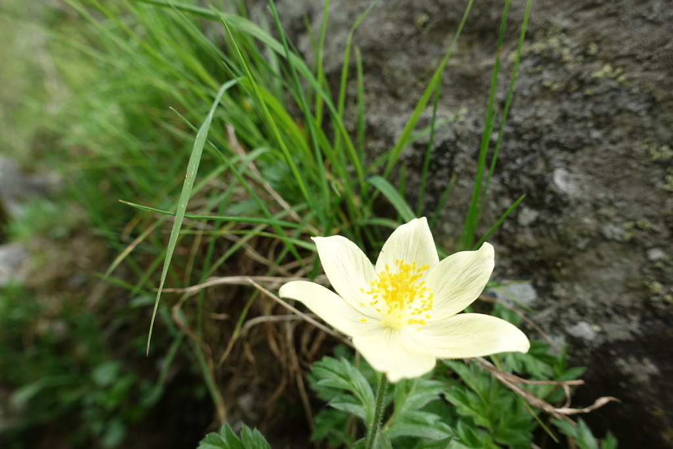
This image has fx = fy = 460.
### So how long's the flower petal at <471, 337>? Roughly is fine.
The overall length of the flower petal at <471, 337> works out to 24 millimeters.

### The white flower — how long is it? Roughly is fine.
Tip to tip, the white flower measures about 57 millimeters.

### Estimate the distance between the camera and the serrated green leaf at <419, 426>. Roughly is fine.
From where the picture was taken, the serrated green leaf at <419, 426> is about 116 millimeters away.

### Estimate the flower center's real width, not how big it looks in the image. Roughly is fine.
The real width of the flower center is roughly 16 millimeters.

